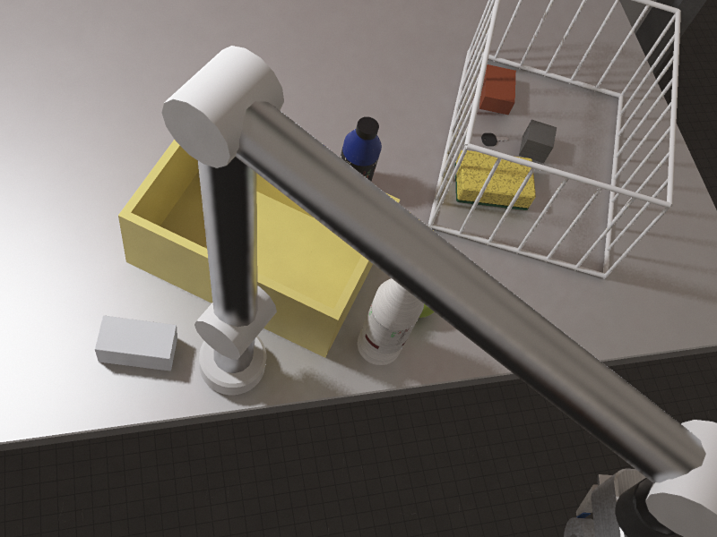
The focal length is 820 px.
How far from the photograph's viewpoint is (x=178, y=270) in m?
1.057

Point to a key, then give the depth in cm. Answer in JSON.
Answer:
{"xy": [491, 139], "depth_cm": 131.1}

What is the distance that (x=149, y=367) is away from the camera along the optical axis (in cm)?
103.6

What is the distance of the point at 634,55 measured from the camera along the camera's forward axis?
146.4 cm

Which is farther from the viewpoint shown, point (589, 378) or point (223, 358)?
point (223, 358)

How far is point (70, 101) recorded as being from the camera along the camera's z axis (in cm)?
121.5

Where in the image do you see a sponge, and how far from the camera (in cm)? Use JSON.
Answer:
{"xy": [499, 183], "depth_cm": 122.7}

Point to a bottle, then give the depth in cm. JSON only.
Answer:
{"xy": [388, 323], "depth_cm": 98.4}

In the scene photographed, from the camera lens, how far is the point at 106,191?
115.3 centimetres

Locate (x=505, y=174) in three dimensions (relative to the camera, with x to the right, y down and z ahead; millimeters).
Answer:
(222, -142, 1237)

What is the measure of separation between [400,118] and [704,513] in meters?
0.844

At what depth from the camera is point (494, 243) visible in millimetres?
1209

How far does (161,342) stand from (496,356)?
0.527 m

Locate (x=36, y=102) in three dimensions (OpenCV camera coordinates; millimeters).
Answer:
(-476, -246, 1205)

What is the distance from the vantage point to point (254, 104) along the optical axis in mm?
612

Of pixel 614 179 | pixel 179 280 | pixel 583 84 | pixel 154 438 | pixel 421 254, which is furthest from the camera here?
pixel 154 438

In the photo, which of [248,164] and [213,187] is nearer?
[248,164]

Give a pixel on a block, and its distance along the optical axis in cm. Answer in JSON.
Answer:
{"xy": [498, 89], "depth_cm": 132.6}

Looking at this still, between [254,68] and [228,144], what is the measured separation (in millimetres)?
64

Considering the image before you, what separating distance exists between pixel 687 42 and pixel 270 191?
6.583 feet

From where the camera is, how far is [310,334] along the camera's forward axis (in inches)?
41.18
